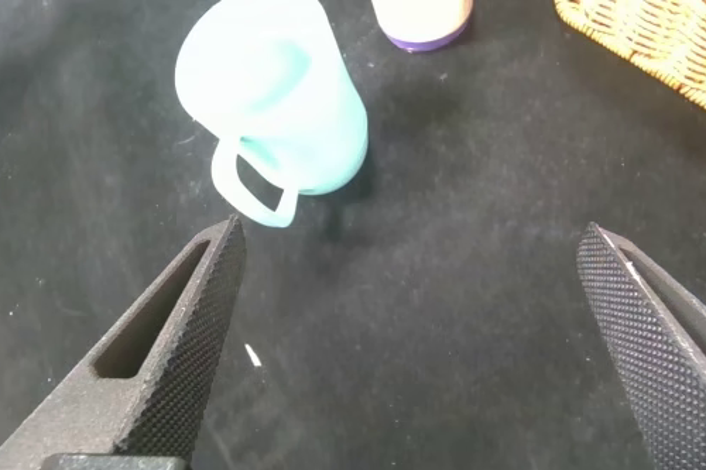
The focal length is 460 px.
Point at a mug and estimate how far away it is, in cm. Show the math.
Pixel: (264, 89)
Endpoints: (211, 131), (347, 74)
Size in the image = √((347 - 211)² + (131 - 74)²) = 147 px
Actual size ≈ 7.4 cm
Depth = focal length × actual size / size in the image = 460 × 7.4 / 147 = 23.2 cm
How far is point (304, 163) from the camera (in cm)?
24.4
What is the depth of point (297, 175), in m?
0.254
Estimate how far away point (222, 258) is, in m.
0.111
